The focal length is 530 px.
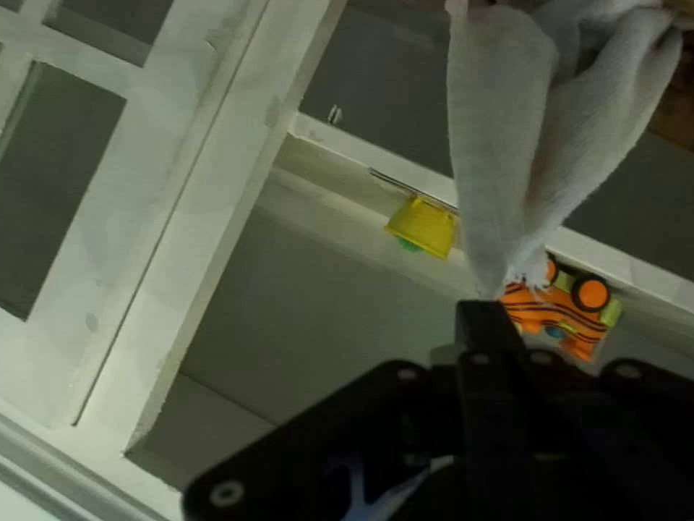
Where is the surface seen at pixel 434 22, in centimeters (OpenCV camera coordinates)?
(12.4, -33.7, 74.5)

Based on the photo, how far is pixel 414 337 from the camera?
770 mm

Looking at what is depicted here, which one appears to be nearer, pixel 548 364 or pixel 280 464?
pixel 280 464

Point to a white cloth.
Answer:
(501, 131)

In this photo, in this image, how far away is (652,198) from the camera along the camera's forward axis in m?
0.731

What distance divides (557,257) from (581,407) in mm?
310

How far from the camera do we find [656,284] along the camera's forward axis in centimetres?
35.4

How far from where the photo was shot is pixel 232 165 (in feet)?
1.332

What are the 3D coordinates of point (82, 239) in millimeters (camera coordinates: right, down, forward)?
(-196, -15, 412)

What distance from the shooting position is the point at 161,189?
1.314 ft

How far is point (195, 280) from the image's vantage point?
1.341 feet

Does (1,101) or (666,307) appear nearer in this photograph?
(666,307)

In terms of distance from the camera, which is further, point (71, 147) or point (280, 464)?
point (71, 147)

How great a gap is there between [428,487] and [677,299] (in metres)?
0.338

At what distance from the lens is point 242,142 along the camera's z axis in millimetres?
405

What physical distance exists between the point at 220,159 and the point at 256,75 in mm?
68

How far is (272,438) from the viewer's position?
0.100m

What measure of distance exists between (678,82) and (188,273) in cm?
48.3
